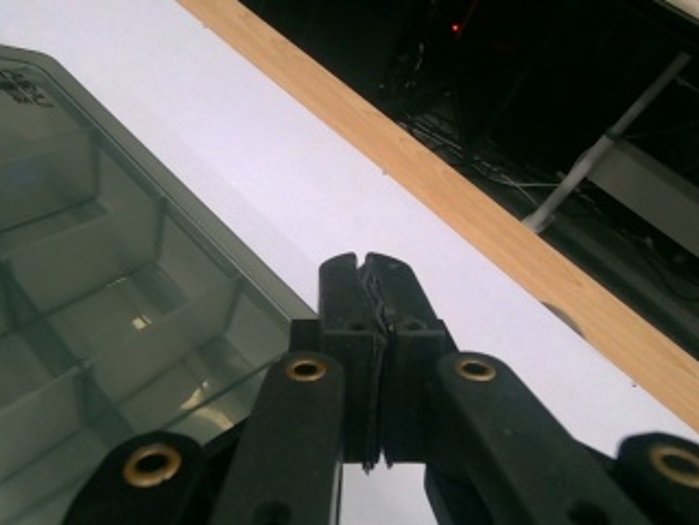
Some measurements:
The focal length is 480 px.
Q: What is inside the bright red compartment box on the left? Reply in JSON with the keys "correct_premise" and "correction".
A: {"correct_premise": false, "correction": "The compartment box on the left is clear and greyish, not bright red."}
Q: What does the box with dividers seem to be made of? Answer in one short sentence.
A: It seems to be made of see-through plastic.
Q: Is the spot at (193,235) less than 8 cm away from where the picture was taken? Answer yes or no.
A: no
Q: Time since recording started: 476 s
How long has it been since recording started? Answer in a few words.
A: 476 seconds
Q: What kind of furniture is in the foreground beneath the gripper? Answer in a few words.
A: A table or desk
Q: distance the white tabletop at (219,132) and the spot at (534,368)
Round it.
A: approximately 23 cm
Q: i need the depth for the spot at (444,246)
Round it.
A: approximately 30 cm
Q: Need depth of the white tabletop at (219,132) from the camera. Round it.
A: approximately 30 cm
